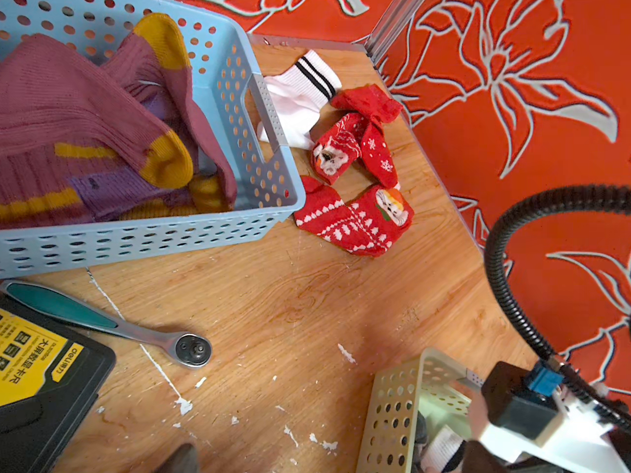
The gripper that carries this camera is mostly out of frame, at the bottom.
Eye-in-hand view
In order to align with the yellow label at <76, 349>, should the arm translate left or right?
Easy: left.
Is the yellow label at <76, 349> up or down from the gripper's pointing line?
The gripper should go down.
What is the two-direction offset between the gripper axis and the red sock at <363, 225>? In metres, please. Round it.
It's 0.05 metres right and 0.06 metres down.
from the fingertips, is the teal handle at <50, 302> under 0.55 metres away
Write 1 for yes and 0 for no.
1
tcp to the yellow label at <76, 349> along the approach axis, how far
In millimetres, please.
114 millimetres ahead.
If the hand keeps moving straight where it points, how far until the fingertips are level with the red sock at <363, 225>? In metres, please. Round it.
About 0.36 metres.
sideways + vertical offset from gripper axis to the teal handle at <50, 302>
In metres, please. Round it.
Move 0.20 metres left and 0.04 metres down.
